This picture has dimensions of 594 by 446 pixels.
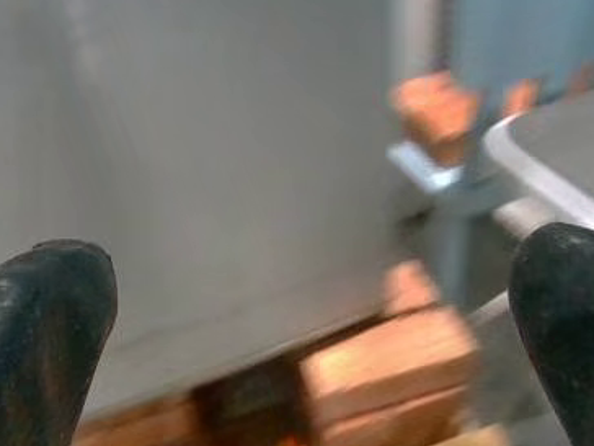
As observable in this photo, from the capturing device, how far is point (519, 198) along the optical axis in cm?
81.7

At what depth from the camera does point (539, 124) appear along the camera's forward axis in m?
0.86

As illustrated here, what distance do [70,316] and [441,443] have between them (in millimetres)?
888

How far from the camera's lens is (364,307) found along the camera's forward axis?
883 mm

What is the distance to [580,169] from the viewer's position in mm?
779

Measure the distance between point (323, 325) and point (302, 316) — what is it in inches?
1.46

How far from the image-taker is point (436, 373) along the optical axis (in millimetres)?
852

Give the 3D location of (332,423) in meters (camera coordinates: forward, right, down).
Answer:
(0.838, 0.043, 0.256)

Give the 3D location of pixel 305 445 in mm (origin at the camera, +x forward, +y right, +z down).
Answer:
(960, 12, 324)

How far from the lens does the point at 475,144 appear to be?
911 millimetres

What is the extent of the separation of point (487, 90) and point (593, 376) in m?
0.81

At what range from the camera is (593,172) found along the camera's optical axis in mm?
771

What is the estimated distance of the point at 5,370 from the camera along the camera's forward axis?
64 millimetres

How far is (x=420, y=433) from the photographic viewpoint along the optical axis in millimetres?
893

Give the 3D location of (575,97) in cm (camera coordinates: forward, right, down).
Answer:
(90.7, 37.3, -16.8)

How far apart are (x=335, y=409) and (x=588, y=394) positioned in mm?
778
